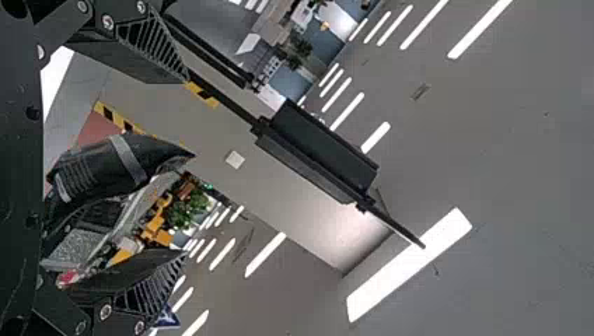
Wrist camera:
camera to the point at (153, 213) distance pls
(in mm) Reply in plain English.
The distance from the camera to the point at (153, 213) is 8687mm.

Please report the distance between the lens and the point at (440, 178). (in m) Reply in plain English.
The depth of the point at (440, 178) is 2.624m.

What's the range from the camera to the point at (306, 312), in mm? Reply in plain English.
The point at (306, 312) is at a depth of 3082mm.

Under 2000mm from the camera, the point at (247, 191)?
no

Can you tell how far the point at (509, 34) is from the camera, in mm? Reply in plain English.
The point at (509, 34) appears at a camera distance of 3085mm.

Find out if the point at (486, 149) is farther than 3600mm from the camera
no

